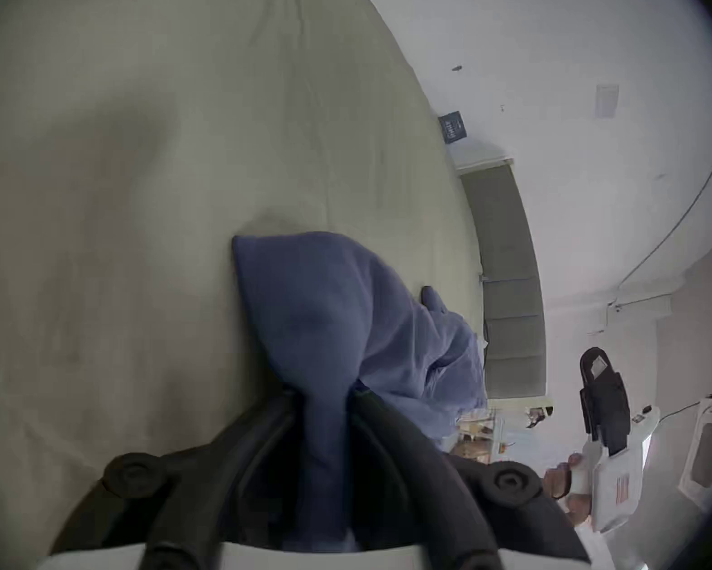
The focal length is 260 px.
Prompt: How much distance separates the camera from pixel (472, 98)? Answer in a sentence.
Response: The distance from the camera to pixel (472, 98) is 869 millimetres.

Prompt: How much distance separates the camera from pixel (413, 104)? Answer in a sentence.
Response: The distance from the camera to pixel (413, 104) is 480 millimetres.

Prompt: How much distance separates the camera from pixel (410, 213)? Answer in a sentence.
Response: The distance from the camera to pixel (410, 213) is 300 millimetres.

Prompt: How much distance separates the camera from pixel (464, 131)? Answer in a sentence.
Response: The distance from the camera to pixel (464, 131) is 1061 millimetres.

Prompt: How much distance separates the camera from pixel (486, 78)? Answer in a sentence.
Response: The distance from the camera to pixel (486, 78) is 755 millimetres.

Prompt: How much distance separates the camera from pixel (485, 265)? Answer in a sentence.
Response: The distance from the camera to pixel (485, 265) is 1044 millimetres.

